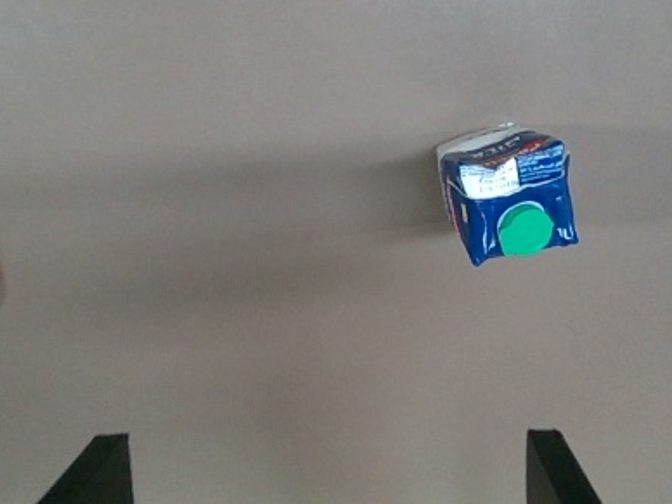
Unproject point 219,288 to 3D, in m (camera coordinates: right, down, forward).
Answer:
(-0.111, 0.034, 0.653)

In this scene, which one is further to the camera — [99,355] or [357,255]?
[99,355]

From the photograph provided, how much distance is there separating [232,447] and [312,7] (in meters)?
0.440

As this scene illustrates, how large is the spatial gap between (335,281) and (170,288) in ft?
0.522

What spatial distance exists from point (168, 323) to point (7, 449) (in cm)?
23.3

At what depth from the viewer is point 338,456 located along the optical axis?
2.281 feet

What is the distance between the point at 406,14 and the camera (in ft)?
1.839

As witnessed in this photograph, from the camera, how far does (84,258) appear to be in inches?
25.91

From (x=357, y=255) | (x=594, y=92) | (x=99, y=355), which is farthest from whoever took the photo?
(x=99, y=355)

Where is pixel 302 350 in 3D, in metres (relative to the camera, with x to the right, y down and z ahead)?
(-0.032, 0.095, 0.664)

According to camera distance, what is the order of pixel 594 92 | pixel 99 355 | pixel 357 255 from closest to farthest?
pixel 594 92 < pixel 357 255 < pixel 99 355

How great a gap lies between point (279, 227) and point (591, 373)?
1.079 ft

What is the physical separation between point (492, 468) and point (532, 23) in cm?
43.2

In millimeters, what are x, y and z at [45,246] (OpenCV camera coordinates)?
(-278, -6, 658)

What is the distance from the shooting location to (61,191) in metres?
0.640

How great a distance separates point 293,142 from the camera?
604 millimetres

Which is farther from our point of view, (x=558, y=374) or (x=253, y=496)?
(x=253, y=496)

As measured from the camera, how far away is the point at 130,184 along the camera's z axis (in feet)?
2.071

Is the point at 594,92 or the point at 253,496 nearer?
the point at 594,92

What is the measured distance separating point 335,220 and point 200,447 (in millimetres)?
280

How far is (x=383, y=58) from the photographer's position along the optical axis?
57.4 cm

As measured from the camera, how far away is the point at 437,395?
0.664m

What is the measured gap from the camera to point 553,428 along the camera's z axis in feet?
2.173
